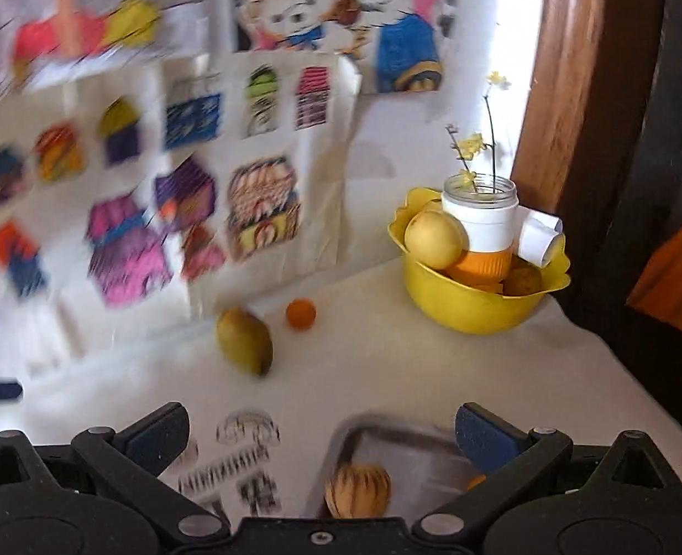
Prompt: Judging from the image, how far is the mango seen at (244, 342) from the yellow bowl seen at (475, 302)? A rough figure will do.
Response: approx 23 centimeters

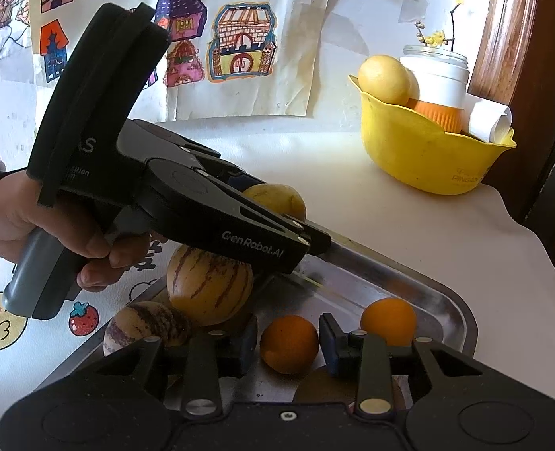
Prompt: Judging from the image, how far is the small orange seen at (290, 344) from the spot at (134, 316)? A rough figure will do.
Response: approx 8 centimeters

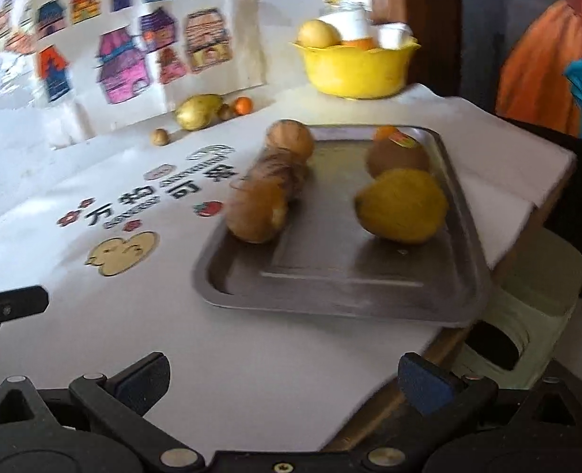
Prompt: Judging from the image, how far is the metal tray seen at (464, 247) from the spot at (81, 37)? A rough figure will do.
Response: approx 51 centimeters

